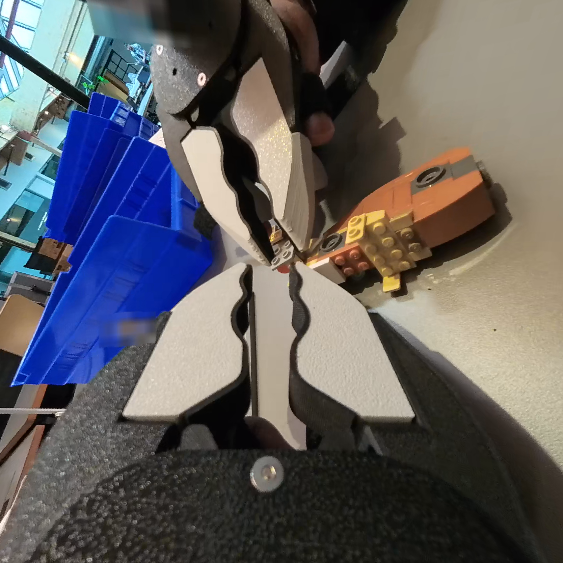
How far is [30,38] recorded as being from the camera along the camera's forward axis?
459.9 centimetres

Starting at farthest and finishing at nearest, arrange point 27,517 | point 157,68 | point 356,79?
point 356,79
point 157,68
point 27,517

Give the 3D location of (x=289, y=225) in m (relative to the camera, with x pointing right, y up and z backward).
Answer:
(0.003, 0.028, -0.139)

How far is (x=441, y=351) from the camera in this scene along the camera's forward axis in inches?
4.41

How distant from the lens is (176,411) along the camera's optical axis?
61 mm

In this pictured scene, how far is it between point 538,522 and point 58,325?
1.188 ft

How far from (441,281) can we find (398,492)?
0.098 meters

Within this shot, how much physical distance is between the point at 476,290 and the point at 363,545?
0.104 meters

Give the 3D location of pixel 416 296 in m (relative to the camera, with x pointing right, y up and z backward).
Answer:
(0.062, -0.007, -0.127)

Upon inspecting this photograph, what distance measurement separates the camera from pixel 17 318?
4.913ft

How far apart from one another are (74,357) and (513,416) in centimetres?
39.7

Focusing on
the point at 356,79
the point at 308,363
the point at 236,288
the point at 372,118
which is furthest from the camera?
the point at 356,79

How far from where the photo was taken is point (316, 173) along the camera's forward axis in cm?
16.7

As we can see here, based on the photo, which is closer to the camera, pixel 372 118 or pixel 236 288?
pixel 236 288

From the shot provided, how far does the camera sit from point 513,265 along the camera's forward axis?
0.351 ft

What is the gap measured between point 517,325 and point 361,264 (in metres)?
0.061

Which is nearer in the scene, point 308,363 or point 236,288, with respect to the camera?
point 308,363

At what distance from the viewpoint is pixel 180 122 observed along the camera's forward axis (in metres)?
0.164

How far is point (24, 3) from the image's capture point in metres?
4.387

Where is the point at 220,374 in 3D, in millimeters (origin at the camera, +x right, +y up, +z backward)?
(-16, -25, -71)

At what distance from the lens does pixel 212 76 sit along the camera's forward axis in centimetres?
14.3

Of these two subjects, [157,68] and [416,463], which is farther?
[157,68]

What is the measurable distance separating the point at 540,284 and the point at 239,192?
0.137 meters
